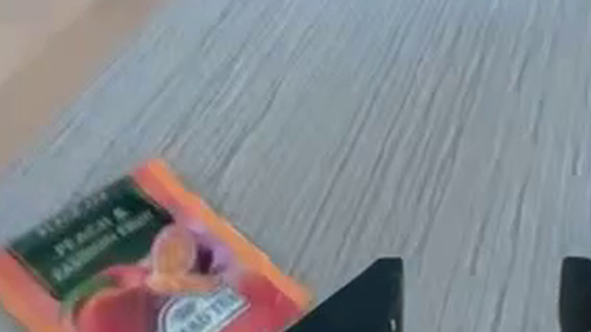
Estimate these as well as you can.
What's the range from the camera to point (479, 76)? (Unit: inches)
12.3
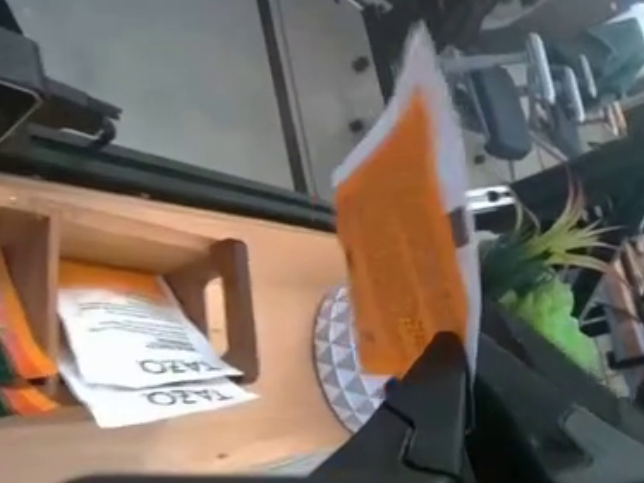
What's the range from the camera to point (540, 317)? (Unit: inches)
12.7
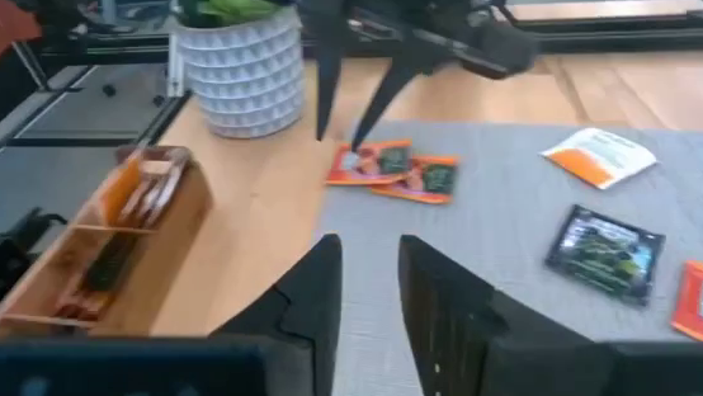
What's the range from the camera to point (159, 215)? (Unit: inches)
12.1
